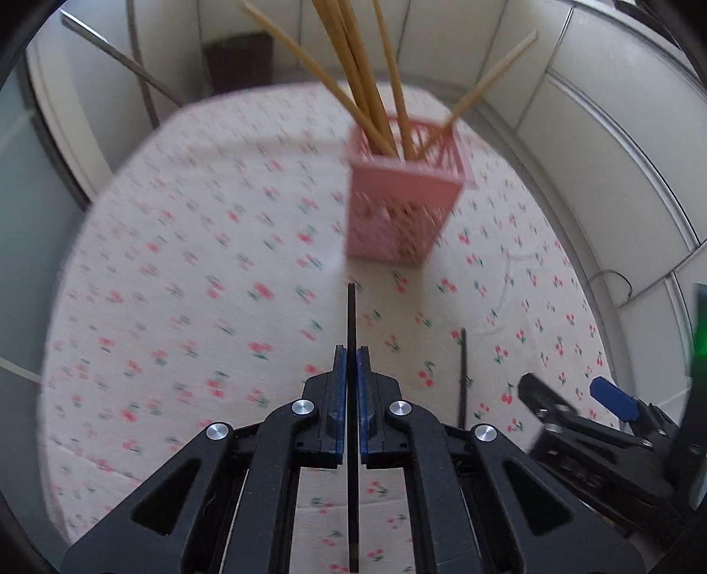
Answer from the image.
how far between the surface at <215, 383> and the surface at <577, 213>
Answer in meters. 0.916 m
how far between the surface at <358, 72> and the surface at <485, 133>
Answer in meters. 1.041 m
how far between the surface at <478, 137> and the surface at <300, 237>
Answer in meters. 0.338 m
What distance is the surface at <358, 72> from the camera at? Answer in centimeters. 14.3 cm
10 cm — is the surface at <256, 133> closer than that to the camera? No
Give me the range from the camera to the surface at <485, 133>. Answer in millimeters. 890 mm
